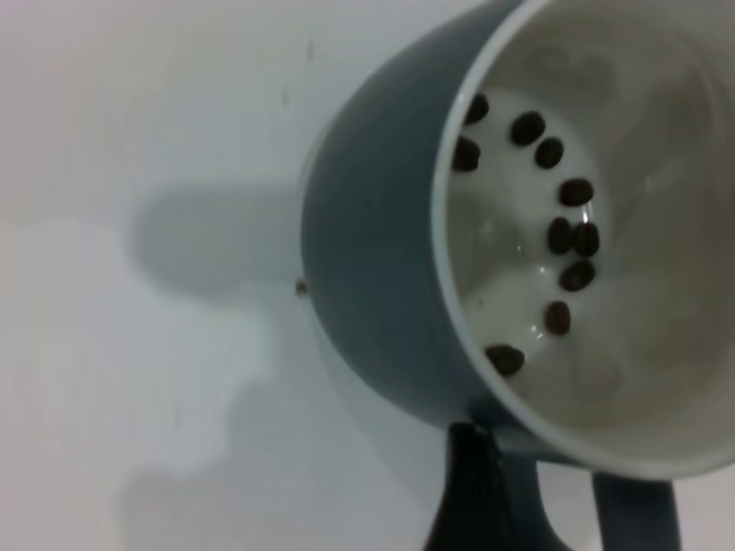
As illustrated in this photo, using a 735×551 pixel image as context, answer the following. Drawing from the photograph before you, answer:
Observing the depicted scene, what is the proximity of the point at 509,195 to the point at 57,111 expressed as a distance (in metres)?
0.11

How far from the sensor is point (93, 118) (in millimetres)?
162

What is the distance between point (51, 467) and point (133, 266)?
0.165ft

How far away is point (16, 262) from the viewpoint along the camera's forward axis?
6.28 inches

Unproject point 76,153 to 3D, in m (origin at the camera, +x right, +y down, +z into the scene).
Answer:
(-0.065, -0.029, 0.161)

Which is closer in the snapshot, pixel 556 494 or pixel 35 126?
pixel 35 126

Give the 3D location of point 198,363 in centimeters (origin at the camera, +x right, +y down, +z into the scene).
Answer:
(-4.0, 2.0, 17.0)

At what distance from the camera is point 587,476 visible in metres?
0.20

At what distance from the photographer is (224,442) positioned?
0.17 m

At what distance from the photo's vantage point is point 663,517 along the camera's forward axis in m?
0.12

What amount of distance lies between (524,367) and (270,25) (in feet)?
0.35

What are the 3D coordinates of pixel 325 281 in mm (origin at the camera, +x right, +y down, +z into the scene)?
(-8, 0, 156)

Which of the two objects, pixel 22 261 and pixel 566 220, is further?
pixel 566 220

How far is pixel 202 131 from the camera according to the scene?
0.550 ft

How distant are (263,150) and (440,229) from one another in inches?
3.40

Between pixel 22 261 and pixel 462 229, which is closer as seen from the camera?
pixel 22 261

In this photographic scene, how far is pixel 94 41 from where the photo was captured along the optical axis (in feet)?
0.53

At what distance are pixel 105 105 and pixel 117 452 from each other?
0.268 feet

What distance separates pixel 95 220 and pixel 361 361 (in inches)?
2.74

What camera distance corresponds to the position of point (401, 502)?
185 millimetres

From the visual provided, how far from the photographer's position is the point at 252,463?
0.17 m
